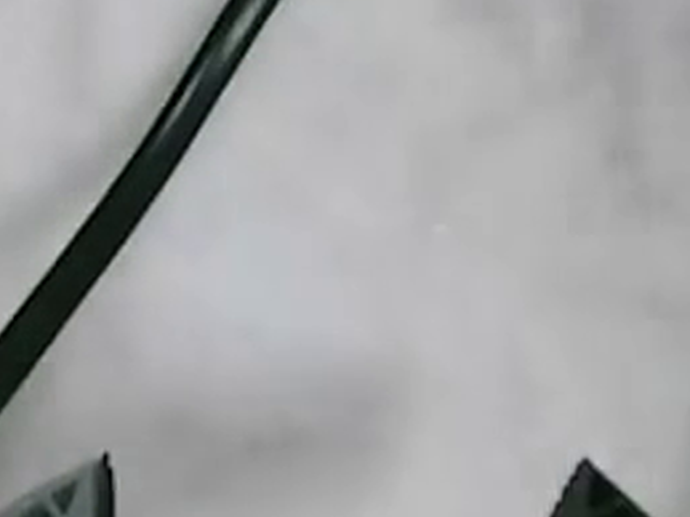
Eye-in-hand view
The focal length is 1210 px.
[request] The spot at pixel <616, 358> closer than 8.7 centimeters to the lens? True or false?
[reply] false
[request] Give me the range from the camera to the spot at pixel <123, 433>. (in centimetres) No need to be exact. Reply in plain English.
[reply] Maybe 13 centimeters.
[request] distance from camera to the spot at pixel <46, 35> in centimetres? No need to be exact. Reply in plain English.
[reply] The spot at pixel <46, 35> sits about 13 centimeters away.
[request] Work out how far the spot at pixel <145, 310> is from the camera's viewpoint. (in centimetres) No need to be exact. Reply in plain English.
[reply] It's 13 centimeters away.
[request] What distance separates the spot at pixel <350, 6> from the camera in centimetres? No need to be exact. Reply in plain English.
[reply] Maybe 13 centimeters.
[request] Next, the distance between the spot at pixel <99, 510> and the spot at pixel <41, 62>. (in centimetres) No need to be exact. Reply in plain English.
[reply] About 5 centimeters, straight-line.
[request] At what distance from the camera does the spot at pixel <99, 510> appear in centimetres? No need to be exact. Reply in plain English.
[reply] That's 12 centimeters.
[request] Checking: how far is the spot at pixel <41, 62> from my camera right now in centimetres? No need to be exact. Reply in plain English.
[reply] Roughly 13 centimeters.
